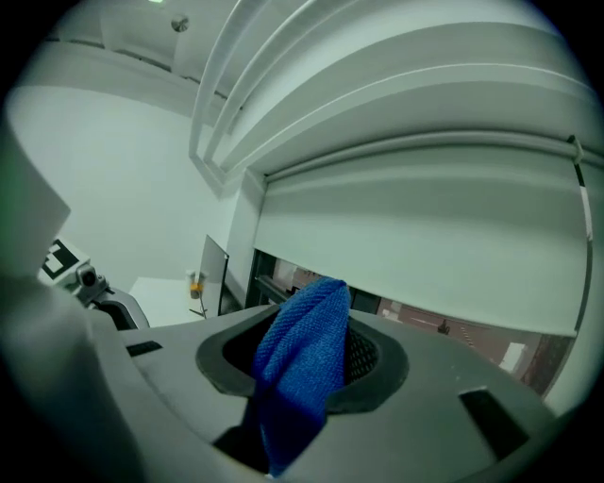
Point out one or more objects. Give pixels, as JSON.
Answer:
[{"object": "blue cloth", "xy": [302, 368]}]

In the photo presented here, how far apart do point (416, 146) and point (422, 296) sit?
531mm

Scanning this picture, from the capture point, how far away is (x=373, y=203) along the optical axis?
1.682 ft

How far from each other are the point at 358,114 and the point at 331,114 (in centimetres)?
10.4

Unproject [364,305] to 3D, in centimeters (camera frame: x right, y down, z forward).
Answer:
(23.7, 25.6, 48.6)

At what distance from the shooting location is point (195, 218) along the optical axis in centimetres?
145.8

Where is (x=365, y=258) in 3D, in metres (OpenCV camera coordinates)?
(0.236, 0.075, 0.501)

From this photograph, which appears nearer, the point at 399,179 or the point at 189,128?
the point at 399,179

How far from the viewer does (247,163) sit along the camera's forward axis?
104.6 centimetres

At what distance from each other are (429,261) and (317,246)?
0.457 meters

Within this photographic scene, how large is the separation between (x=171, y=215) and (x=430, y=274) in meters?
2.116

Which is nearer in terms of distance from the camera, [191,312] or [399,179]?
[399,179]

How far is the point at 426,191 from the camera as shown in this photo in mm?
376

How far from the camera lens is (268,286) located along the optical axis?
1.050 meters

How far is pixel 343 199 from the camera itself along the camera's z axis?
61.3cm

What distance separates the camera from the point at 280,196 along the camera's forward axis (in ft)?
3.261

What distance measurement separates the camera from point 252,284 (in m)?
1.183

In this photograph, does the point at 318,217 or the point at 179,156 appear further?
the point at 179,156
